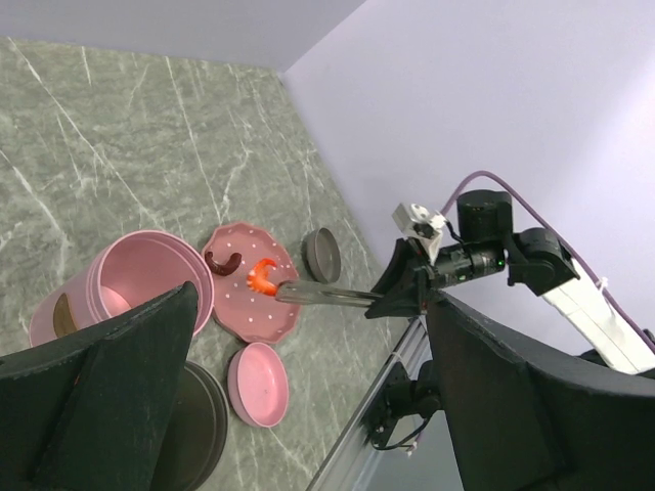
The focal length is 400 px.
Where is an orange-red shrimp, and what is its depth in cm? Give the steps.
Pixel: (258, 283)
Edge pixels: (262, 259), (262, 293)
Size in the image = 293 − 259 = 34 px
Physical size ≈ 4.2 cm
Distance = focal length × physical size / size in the image = 400 × 4.2 / 34 = 49.4 cm
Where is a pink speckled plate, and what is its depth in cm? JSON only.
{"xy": [253, 316], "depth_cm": 60.1}
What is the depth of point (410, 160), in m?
0.926
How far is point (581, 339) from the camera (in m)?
0.874
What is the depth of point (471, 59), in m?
0.811
